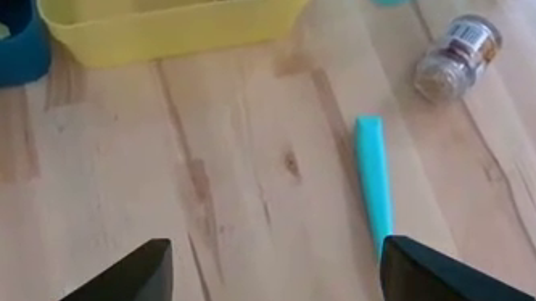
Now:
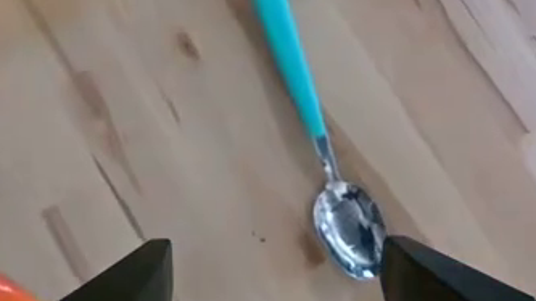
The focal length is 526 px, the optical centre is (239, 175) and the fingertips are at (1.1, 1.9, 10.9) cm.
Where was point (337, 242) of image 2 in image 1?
out of view
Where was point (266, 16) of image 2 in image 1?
[364, 158]
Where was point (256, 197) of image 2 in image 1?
out of view
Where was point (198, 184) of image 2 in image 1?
[274, 285]
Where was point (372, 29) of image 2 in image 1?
[448, 191]
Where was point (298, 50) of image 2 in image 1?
[385, 192]
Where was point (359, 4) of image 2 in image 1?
[442, 166]
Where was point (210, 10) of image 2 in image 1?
[317, 139]
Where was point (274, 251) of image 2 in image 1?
out of view
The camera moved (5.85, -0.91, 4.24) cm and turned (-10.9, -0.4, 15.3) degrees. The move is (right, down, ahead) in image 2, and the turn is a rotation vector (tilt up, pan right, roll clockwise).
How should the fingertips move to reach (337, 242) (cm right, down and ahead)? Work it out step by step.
In image 1: out of view, so can't triangulate
Estimated depth ≈ 28.8 cm
Right of the camera = (x − centre x) × depth / focal length = (337 − 239) × 28.8 / 526 = 5.4 cm
Down from the camera = (y − centre y) × depth / focal length = (242 − 175) × 28.8 / 526 = 3.7 cm
From the fingertips = (right, down, depth) − fingertips = (5.4, 3.7, 28.8) − (1.1, 1.9, 10.9) = (4.3, 1.8, 17.9) cm
Would closing now pinch that exact spot? no
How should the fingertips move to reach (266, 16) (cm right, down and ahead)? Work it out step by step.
In image 1: (364, 158)
Lens distortion: small
Without the rotation = (364, 158) rotated by (10.9, 0.4, -15.3) degrees = (349, 23)
Disparity in x = 349 − 266 = 83 px
Pixels from centre = 349 − 239 = 110 px
Depth = (focal length × move right − pixels from centre × move ahead) / disparity = (526 × 5.85 − 110 × 4.24) / 83 = (3077.1 − 466.4) / 83 = 2610.7 / 83 = 31.5 cm
Right of the camera = (x − centre x) × depth / focal length = (266 − 239) × 31.5 / 526 = 1.6 cm
Down from the camera = (y − centre y) × depth / focal length = (16 − 175) × 31.5 / 526 = -9.5 cm
From the fingertips = (right, down, depth) − fingertips = (1.6, -9.5, 31.5) − (1.1, 1.9, 10.9) = (0.5, -11.4, 20.6) cm
Would closing now pinch that exact spot? no
